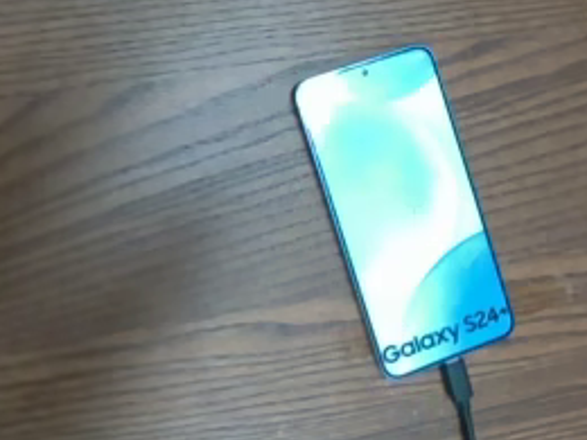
Input: Please tell me the depth of the phone as seen from the camera.
Output: 36.9 centimetres
Input: Check whether the width of the phone is under 3 centimetres. Return a boolean.
Output: false
Input: how long is the thing, the phone
Output: 15.6 centimetres
